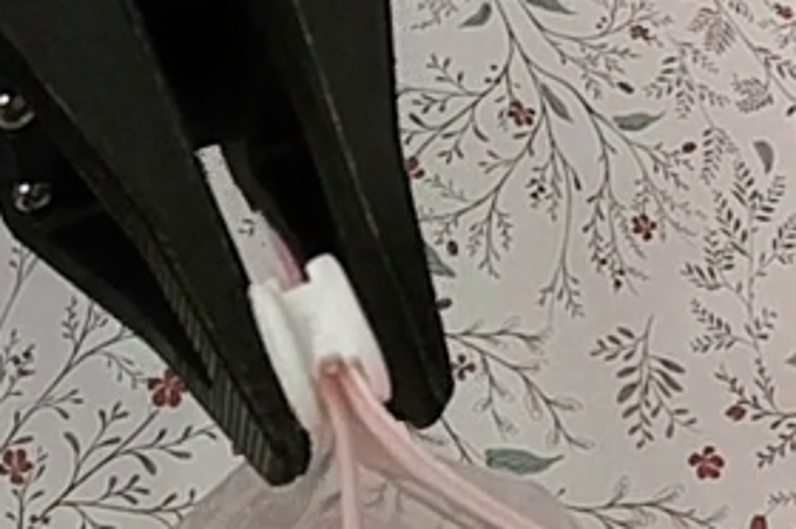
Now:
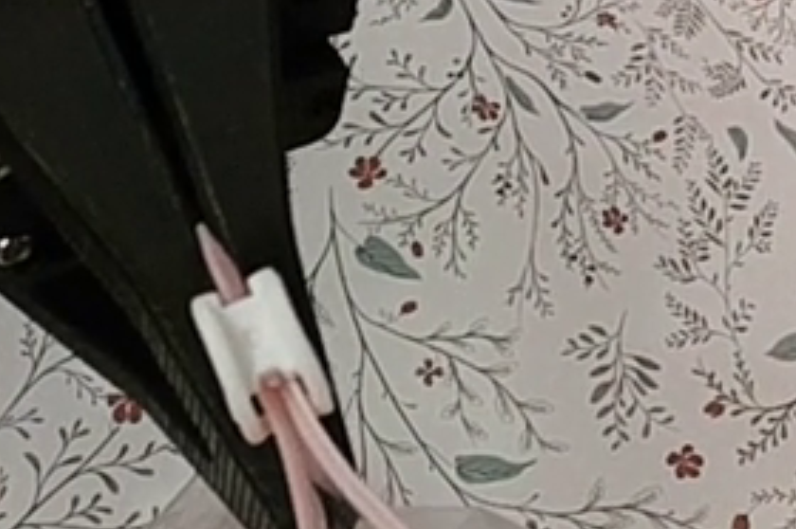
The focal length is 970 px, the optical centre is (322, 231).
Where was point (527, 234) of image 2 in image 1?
[559, 237]
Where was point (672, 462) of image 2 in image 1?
[694, 462]
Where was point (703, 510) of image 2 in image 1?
[722, 510]
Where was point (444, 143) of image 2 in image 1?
[481, 146]
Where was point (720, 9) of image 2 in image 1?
[750, 27]
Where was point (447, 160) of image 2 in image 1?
[484, 163]
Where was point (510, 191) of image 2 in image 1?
[543, 195]
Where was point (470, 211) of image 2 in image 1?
[504, 213]
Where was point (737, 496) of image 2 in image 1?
[756, 498]
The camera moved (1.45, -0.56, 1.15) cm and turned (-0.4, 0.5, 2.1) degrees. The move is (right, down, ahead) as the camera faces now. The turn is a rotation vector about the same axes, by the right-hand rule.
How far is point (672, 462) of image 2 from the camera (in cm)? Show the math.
In image 1: (694, 462)
Lens distortion: too large to triangulate
Depth ~ 40.7 cm
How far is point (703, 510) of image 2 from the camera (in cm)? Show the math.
In image 1: (722, 510)
Lens distortion: too large to triangulate
Depth ~ 39.5 cm
